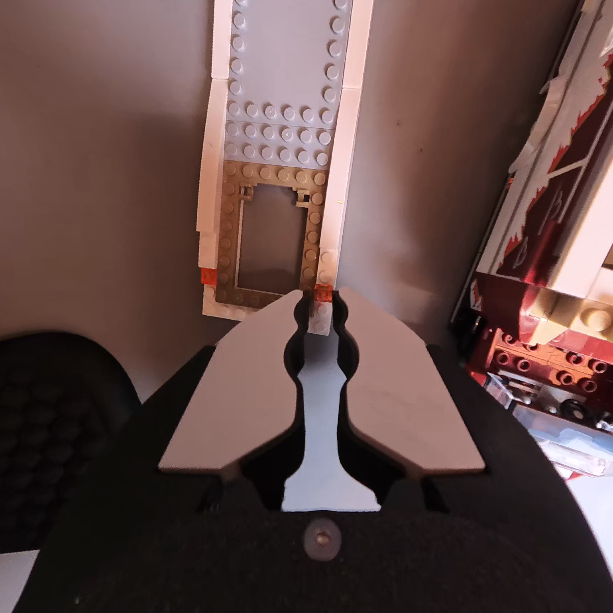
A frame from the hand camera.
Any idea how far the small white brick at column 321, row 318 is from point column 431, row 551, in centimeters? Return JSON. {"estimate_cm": 11.1}
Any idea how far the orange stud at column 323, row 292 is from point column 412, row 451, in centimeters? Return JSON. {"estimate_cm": 9.1}
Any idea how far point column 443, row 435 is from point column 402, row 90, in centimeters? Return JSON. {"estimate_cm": 13.4}
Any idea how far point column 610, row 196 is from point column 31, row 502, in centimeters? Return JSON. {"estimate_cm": 29.2}
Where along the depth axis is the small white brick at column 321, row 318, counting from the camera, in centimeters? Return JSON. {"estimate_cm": 15.3}
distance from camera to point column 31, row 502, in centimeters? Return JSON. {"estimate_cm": 19.1}
